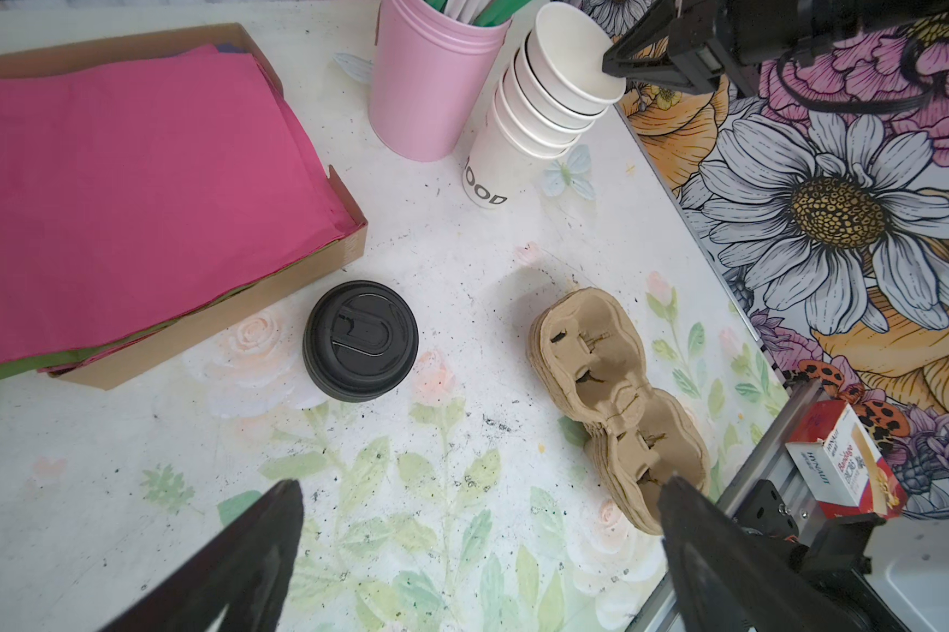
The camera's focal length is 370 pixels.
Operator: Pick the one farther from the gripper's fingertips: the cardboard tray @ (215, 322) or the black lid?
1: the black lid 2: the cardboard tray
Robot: 2
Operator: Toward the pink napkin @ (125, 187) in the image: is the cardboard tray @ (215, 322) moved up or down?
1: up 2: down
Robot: 1
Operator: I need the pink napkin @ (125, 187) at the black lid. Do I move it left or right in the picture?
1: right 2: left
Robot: 1
